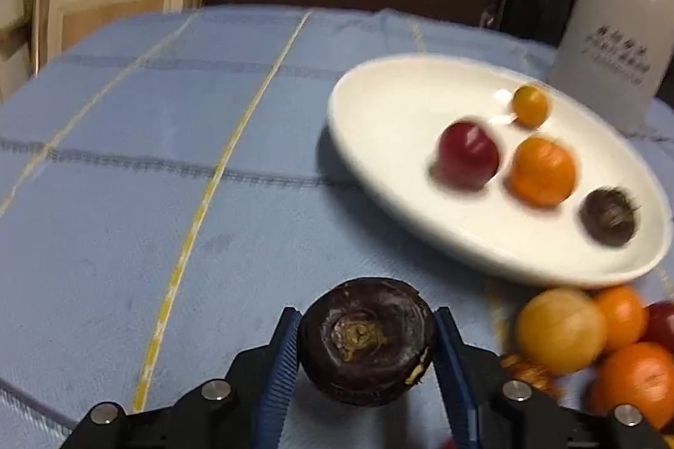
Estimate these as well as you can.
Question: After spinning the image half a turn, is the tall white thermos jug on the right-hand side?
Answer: no

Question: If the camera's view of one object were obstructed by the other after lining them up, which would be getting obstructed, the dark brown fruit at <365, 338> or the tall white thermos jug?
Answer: the tall white thermos jug

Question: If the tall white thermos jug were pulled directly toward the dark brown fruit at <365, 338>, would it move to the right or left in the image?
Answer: left

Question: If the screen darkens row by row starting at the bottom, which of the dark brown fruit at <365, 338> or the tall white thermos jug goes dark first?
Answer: the dark brown fruit

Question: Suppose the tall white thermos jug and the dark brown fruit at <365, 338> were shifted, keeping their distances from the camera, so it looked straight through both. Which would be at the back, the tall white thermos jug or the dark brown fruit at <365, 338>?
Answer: the tall white thermos jug

